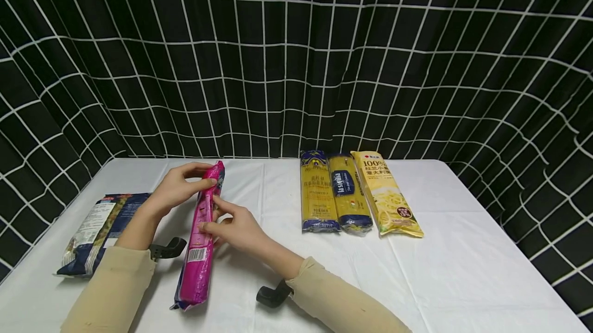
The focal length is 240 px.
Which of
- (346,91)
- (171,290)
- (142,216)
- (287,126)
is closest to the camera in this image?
(142,216)

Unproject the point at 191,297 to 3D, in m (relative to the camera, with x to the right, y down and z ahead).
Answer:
(-0.139, 0.219, 0.366)

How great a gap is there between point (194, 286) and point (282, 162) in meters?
0.432

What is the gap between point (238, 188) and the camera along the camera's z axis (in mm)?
638

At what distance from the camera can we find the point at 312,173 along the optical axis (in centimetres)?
63.1

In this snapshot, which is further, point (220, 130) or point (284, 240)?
point (220, 130)

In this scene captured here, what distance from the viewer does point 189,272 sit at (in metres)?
0.397

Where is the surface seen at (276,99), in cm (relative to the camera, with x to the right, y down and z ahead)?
(-1.6, -19.0, 60.4)

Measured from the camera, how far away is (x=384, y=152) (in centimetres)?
71.5

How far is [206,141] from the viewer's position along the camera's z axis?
0.677 metres

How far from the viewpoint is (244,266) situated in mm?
469

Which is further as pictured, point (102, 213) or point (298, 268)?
point (102, 213)

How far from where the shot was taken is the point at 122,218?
0.471 metres

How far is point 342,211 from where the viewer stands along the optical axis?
55.3 cm

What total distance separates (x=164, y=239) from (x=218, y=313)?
0.662 feet

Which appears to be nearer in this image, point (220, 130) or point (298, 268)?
point (298, 268)

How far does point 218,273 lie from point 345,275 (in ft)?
0.795

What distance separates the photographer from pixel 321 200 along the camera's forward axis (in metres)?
0.569

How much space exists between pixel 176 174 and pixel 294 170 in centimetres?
33.4

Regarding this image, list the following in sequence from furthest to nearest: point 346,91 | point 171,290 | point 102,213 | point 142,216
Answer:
point 346,91 > point 102,213 > point 171,290 > point 142,216

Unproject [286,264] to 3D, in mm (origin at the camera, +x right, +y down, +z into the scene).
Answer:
(4, 167, 375)

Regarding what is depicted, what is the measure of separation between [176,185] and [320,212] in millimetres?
304

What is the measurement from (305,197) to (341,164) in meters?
0.161
